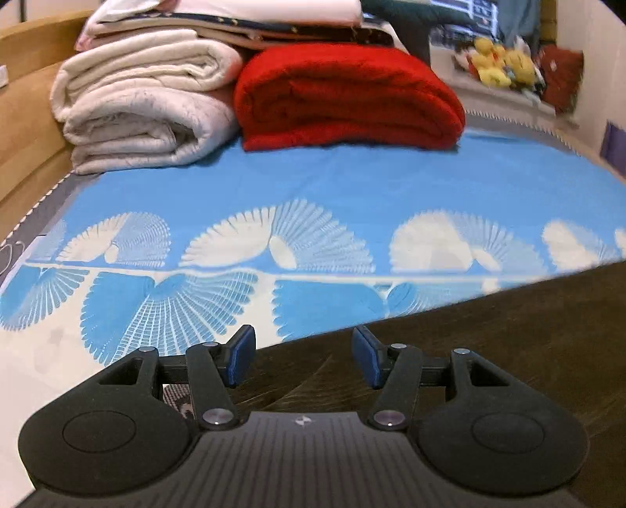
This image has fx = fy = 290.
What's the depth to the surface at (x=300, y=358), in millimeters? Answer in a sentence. The surface at (x=300, y=358) appears at a camera distance of 260 millimeters.
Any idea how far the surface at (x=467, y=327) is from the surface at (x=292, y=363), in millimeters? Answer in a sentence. The segment joining the surface at (x=467, y=327) and the surface at (x=292, y=363) has a length of 193 millimeters.
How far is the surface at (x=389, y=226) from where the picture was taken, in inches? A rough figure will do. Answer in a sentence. The distance from the camera to the surface at (x=389, y=226) is 17 inches.
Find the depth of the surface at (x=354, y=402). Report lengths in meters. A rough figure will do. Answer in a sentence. Looking through the camera, the surface at (x=354, y=402) is about 0.23 meters away.
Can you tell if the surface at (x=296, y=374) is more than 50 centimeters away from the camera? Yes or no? no
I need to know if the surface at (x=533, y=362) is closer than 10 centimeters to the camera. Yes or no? no
